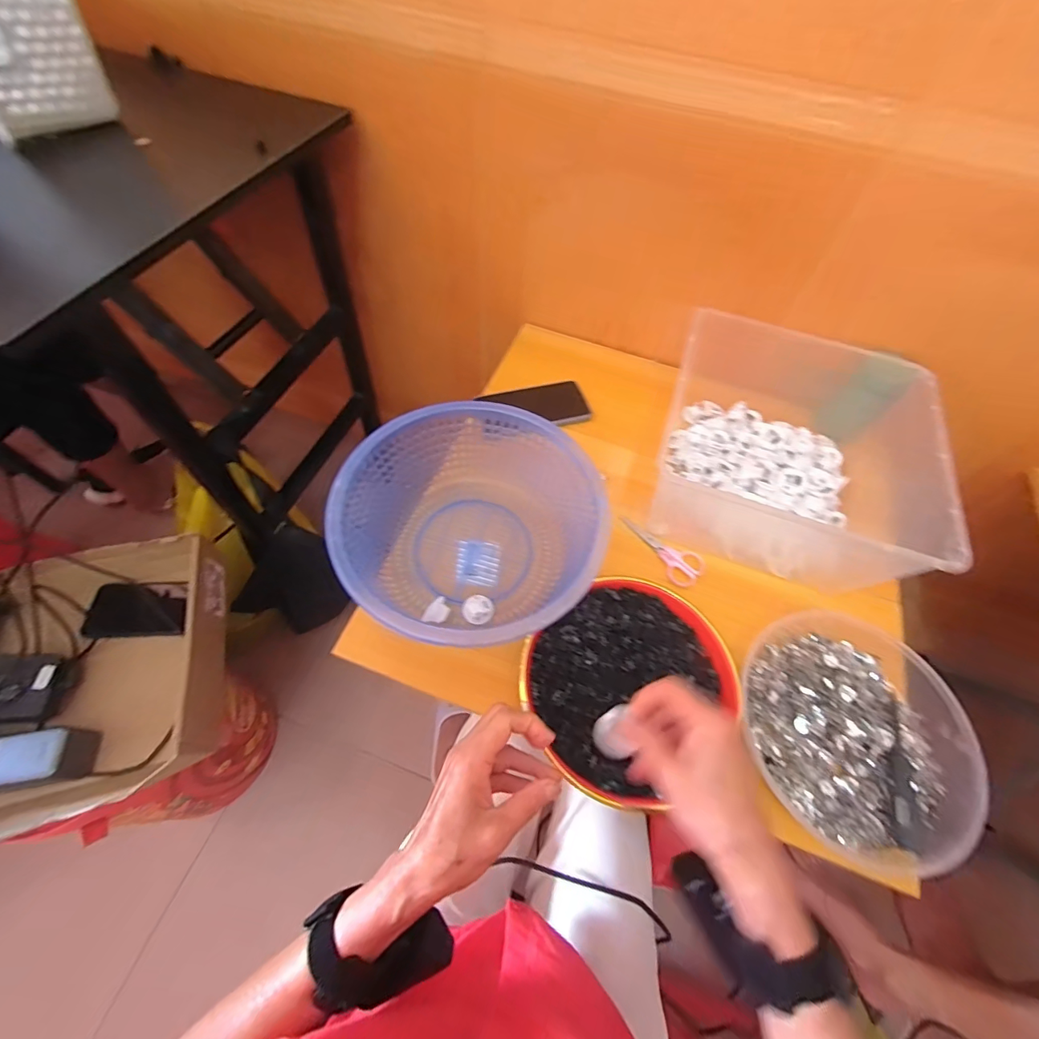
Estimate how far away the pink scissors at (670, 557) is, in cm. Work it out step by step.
Edge pixels: (621, 521), (702, 563)
Real size across the line of sight ≈ 11.4 cm
Apparent size = √((702 - 621)² + (563 - 521)²) = 91 px
Focal length ≈ 460 px
Depth = focal length × real size / apparent size = 460 × 11.4 / 91 = 57.6 cm
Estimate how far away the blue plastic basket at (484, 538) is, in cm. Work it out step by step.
Edge pixels: (323, 524), (610, 524)
Real size across the line of sight ≈ 31.8 cm
Apparent size = 610 - 323 = 287 px
Depth = focal length × real size / apparent size = 460 × 31.8 / 287 = 51.0 cm
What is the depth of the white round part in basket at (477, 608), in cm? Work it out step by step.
Edge pixels: (461, 610), (494, 610)
Real size across the line of sight ≈ 3.8 cm
Apparent size = 494 - 461 = 33 px
Depth = focal length × real size / apparent size = 460 × 3.8 / 33 = 53.0 cm
